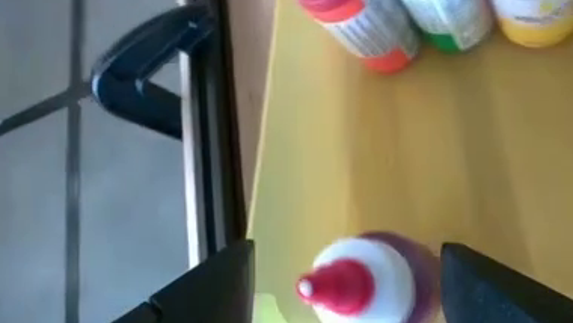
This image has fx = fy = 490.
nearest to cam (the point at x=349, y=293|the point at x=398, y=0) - The point at x=349, y=293.
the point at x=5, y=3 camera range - 2308 millimetres.
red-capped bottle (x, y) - x=356, y=289
